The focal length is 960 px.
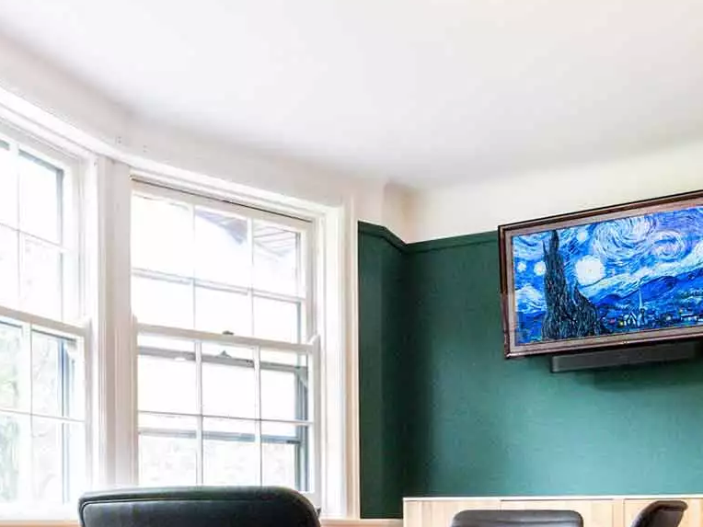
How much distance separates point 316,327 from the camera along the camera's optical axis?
15.8 feet

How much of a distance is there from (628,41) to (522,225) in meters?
1.29

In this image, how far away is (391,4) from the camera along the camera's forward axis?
318 centimetres

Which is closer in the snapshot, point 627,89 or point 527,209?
point 627,89

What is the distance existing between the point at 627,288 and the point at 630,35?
128 centimetres

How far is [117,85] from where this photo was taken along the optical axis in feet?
12.7

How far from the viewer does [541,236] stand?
14.8 feet

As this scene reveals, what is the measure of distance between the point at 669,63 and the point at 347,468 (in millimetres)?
2410

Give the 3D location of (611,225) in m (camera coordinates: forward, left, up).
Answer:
(4.29, -1.18, 0.17)

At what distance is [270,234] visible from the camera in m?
4.79

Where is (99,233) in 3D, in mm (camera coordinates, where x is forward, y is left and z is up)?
(3945, 1002, 112)

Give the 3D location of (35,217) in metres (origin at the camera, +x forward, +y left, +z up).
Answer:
(3.79, 1.20, 0.17)

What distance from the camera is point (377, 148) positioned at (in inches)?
179

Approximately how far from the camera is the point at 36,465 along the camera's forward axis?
3.58 metres

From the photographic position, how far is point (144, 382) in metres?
4.10

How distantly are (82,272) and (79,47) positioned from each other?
890 millimetres

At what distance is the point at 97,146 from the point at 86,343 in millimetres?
792

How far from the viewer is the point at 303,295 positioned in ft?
15.8

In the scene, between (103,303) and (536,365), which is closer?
(103,303)

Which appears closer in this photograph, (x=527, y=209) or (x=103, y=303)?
(x=103, y=303)

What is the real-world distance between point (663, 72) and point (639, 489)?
187cm
